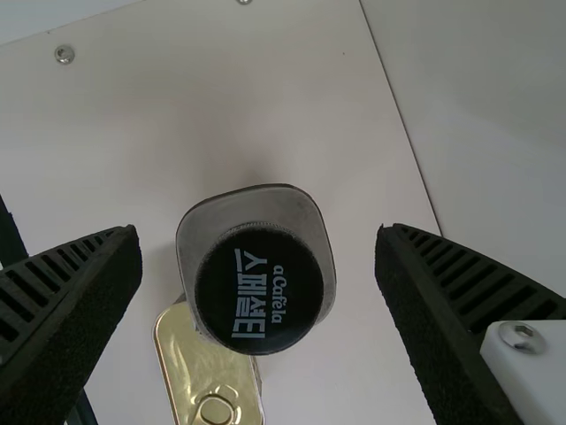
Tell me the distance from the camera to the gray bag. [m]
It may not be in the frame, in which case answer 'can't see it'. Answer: can't see it
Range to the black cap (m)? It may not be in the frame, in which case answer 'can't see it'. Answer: 0.102
